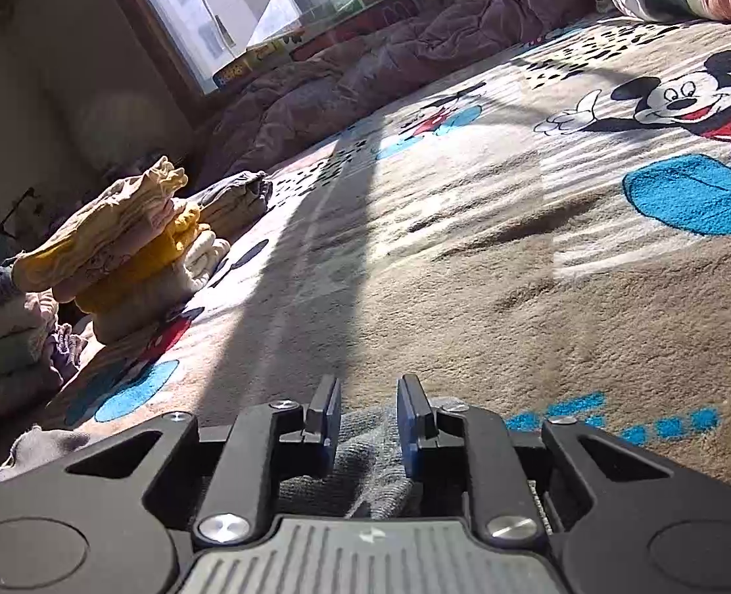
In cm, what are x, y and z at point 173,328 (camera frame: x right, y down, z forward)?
(-22.4, 3.9, 54.4)

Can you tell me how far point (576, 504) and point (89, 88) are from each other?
8.526ft

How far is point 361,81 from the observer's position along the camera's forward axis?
1442mm

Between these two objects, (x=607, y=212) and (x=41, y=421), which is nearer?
(x=607, y=212)

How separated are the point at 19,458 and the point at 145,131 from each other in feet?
6.664

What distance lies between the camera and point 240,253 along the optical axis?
67.7 centimetres

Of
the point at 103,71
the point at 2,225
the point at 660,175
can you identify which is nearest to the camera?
the point at 660,175

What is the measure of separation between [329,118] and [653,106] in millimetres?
1224

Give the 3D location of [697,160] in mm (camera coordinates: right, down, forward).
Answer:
(216, -86, 257)

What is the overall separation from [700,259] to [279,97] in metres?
1.671

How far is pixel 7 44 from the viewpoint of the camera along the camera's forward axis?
1824 mm

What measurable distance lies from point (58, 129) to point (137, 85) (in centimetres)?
55.0

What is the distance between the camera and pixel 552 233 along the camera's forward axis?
11.33 inches

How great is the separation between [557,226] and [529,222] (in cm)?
2.5

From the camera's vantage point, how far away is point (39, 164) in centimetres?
190.8

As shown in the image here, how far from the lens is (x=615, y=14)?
0.892 m

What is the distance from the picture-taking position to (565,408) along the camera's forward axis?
17.5cm

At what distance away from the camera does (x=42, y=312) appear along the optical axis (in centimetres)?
63.5

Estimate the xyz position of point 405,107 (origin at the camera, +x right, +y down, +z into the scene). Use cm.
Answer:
(9.8, -46.5, 114.3)

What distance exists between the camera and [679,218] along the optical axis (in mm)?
223

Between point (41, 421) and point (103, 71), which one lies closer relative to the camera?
point (41, 421)

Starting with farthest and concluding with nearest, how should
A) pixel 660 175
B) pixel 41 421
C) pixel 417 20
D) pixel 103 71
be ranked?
pixel 103 71, pixel 417 20, pixel 41 421, pixel 660 175

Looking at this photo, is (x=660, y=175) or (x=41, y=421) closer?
(x=660, y=175)
